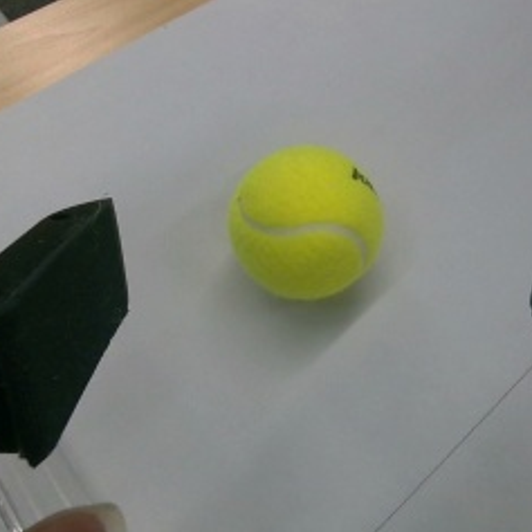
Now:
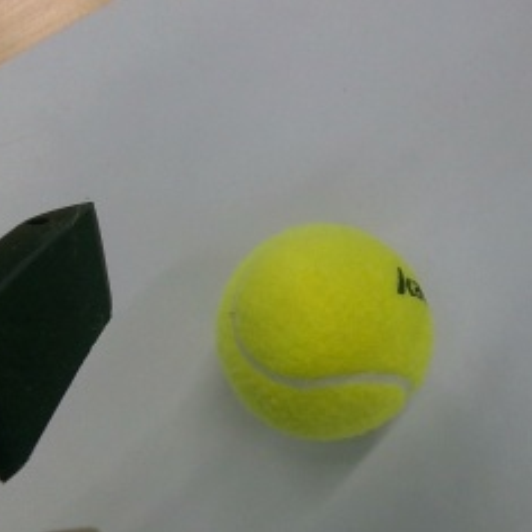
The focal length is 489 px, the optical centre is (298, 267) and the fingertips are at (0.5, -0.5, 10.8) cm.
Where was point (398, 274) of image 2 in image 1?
[353, 169]
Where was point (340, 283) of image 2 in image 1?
[312, 168]
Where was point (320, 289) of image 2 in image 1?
[298, 170]
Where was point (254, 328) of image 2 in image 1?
[253, 200]
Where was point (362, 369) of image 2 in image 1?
[326, 220]
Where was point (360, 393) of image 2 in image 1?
[326, 240]
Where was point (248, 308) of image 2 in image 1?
[250, 189]
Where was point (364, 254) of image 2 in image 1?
[331, 156]
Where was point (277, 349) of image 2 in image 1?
[268, 208]
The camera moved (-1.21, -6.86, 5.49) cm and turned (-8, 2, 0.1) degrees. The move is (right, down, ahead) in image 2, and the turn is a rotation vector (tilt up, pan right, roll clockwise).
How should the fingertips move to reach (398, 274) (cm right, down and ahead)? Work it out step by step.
Match in image 1: (353, 169)
Lens distortion: small
With the camera's turn undone = (353, 169) rotated by (8, -2, -0.1) degrees = (337, 96)
Disparity in y = 96 - 274 = -178 px
Pixels from centre = 96 - 267 = -171 px
Depth = (focal length * move down - pixels from centre * move ahead) / disparity = (489 * (-6.86) - (-171) * 5.49) / (-178) = (-3354.54 - (-938.79)) / (-178) = -2415.75 / (-178) = 13.6 cm
Right of the camera = (x - centre x) * depth / focal length = (398 - 298) * 13.6 / 489 = 2.8 cm
Down from the camera = (y - centre y) * depth / focal length = (274 - 267) * 13.6 / 489 = 0.2 cm
Offset = (right, down, depth) - fingertips = (2.8, 0.2, 13.6) - (0.5, -0.5, 10.8) = (2.3, 0.7, 2.8) cm
Between the fingers? no
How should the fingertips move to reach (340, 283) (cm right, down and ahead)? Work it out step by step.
Match in image 1: (312, 168)
Lens distortion: small
With the camera's turn undone = (312, 168) rotated by (8, -2, -0.1) degrees = (295, 94)
Disparity in y = 94 - 283 = -189 px
Pixels from centre = 94 - 267 = -173 px
Depth = (focal length * move down - pixels from centre * move ahead) / disparity = (489 * (-6.86) - (-173) * 5.49) / (-189) = (-3354.54 - (-949.77)) / (-189) = -2404.77 / (-189) = 12.7 cm
Right of the camera = (x - centre x) * depth / focal length = (340 - 298) * 12.7 / 489 = 1.1 cm
Down from the camera = (y - centre y) * depth / focal length = (283 - 267) * 12.7 / 489 = 0.4 cm
Offset = (right, down, depth) - fingertips = (1.1, 0.4, 12.7) - (0.5, -0.5, 10.8) = (0.6, 0.9, 1.9) cm
Between the fingers? no
